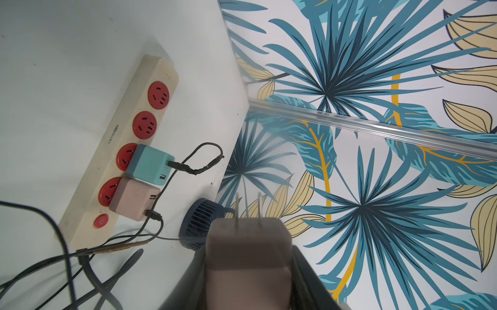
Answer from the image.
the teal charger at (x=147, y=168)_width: 5 cm
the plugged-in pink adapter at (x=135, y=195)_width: 5 cm
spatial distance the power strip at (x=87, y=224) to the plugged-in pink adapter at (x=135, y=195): 6 cm
